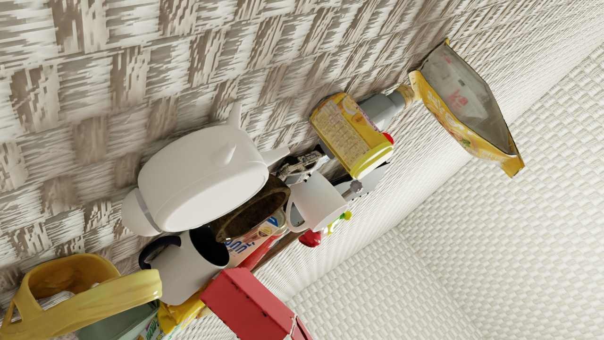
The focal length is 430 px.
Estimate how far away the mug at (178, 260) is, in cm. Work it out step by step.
Edge pixels: (159, 298), (229, 253)
Actual span ≈ 12.0 cm
Span in the image = √((229 - 159)² + (298 - 253)²) = 83 px
Depth = focal length × actual span / span in the image = 430 × 12.0 / 83 = 62.2 cm
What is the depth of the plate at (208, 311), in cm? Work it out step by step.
Edge pixels: (196, 317), (247, 268)
Actual span ≈ 16.1 cm
Span in the image = √((247 - 196)² + (317 - 268)²) = 71 px
Depth = focal length × actual span / span in the image = 430 × 16.1 / 71 = 97.5 cm
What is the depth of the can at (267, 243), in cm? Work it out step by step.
Edge pixels: (283, 211), (241, 268)
Actual span ≈ 13.0 cm
Span in the image = √((283 - 241)² + (268 - 211)²) = 71 px
Depth = focal length × actual span / span in the image = 430 × 13.0 / 71 = 78.7 cm
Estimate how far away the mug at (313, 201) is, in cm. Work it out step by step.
Edge pixels: (288, 228), (337, 190)
Actual span ≈ 11.3 cm
Span in the image = √((337 - 288)² + (228 - 190)²) = 62 px
Depth = focal length × actual span / span in the image = 430 × 11.3 / 62 = 78.4 cm
